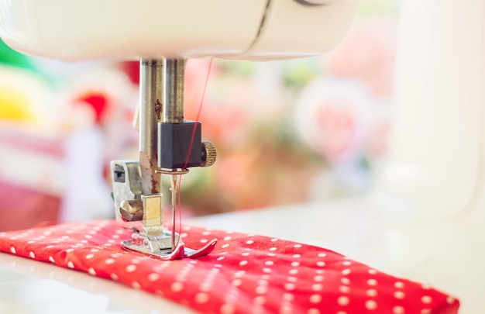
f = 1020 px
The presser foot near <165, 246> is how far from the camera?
~30.2 centimeters.

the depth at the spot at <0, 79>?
~44.2 centimeters.

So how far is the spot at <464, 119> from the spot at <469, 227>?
~4.7 centimeters.

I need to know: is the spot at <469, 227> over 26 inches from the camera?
No.

